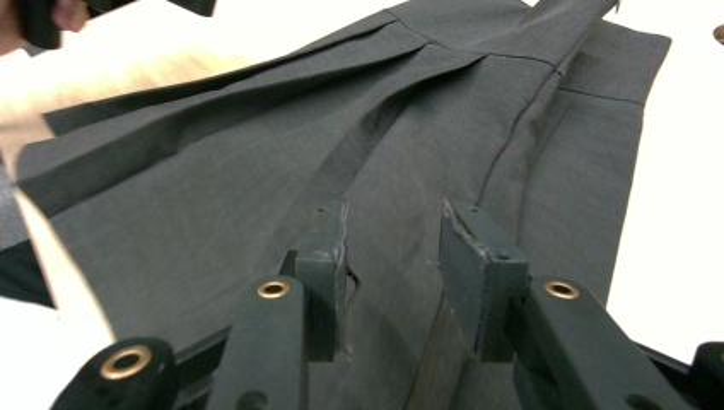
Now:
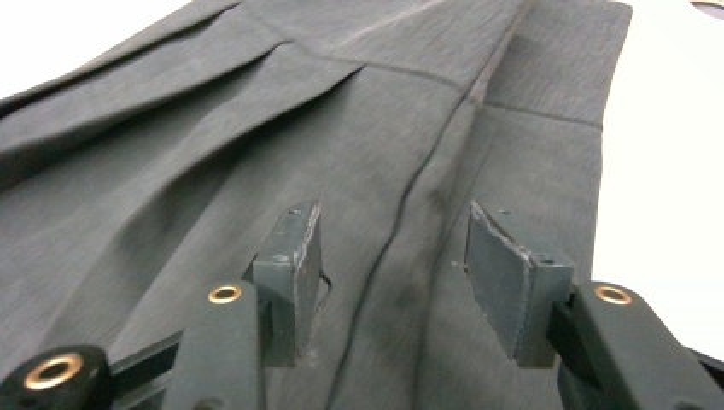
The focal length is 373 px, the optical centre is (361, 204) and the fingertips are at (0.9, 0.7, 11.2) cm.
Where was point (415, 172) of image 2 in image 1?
[521, 110]
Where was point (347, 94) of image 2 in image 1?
[476, 70]
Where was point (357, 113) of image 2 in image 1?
[483, 80]
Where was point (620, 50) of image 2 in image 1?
[660, 64]
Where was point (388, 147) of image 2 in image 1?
[504, 97]
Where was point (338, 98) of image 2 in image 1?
[470, 72]
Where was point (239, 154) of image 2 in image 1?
[407, 102]
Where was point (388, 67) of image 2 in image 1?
[504, 55]
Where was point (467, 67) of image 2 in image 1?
[556, 54]
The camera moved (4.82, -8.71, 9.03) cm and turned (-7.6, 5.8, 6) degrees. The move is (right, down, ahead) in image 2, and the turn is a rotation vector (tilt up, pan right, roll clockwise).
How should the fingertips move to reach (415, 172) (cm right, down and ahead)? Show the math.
In image 1: (521, 110)
Lens distortion: small
Corrected for the turn = (521, 110) rotated by (7.6, -5.8, -6) degrees = (471, 45)
Shift in y = 45 - 172 = -127 px
Pixels from centre = 45 - 204 = -159 px
Depth = (focal length * move down - pixels from centre * move ahead) / shift = (373 * (-8.71) - (-159) * 9.03) / (-127) = (-3248.83 - (-1435.77)) / (-127) = -1813.06 / (-127) = 14.3 cm
Right of the camera = (x - centre x) * depth / focal length = (415 - 361) * 14.3 / 373 = 2.1 cm
Down from the camera = (y - centre y) * depth / focal length = (172 - 204) * 14.3 / 373 = -1.2 cm
Offset = (right, down, depth) - fingertips = (2.1, -1.2, 14.3) - (0.9, 0.7, 11.2) = (1.2, -1.9, 3.1) cm
Between the fingers? no
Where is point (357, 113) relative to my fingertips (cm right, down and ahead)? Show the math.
In image 1: (483, 80)
Lens distortion: small
Corrected for the turn = (483, 80) rotated by (7.6, -5.8, -6) degrees = (432, 16)
Shift in y = 16 - 113 = -97 px
Pixels from centre = 16 - 204 = -188 px
Depth = (focal length * move down - pixels from centre * move ahead) / shift = (373 * (-8.71) - (-188) * 9.03) / (-97) = (-3248.83 - (-1697.64)) / (-97) = -1551.19 / (-97) = 16.0 cm
Right of the camera = (x - centre x) * depth / focal length = (357 - 361) * 16.0 / 373 = -0.2 cm
Down from the camera = (y - centre y) * depth / focal length = (113 - 204) * 16.0 / 373 = -3.9 cm
Offset = (right, down, depth) - fingertips = (-0.2, -3.9, 16.0) - (0.9, 0.7, 11.2) = (-1.1, -4.6, 4.8) cm
Between the fingers? no
